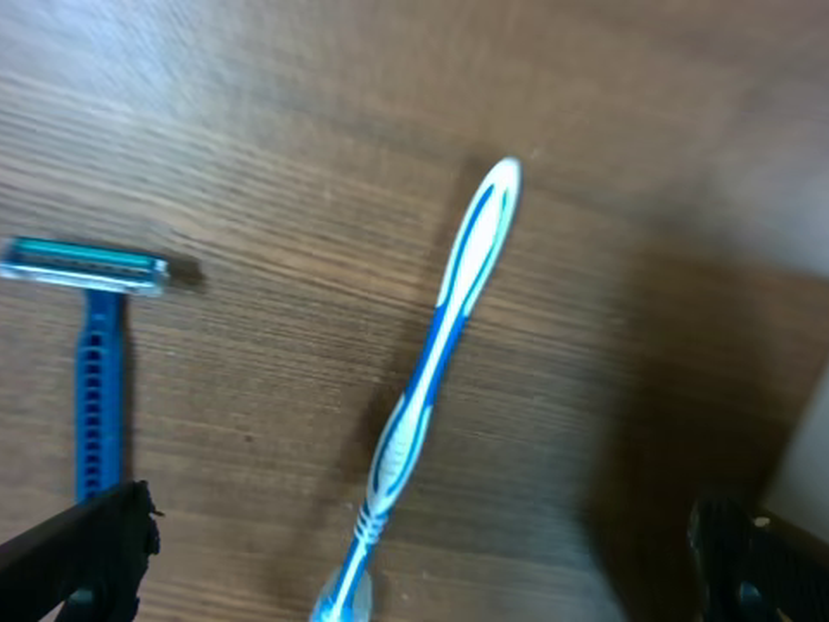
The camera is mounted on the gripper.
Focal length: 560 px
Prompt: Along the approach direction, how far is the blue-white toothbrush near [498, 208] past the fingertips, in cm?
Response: 9.3 cm

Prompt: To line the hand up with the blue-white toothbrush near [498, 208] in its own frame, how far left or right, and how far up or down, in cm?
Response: right by 2.3 cm and up by 2.7 cm

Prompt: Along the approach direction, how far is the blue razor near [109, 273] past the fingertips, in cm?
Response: 7.3 cm

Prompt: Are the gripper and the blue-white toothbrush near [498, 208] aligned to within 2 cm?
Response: no

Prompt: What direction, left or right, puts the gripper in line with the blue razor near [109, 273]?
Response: left

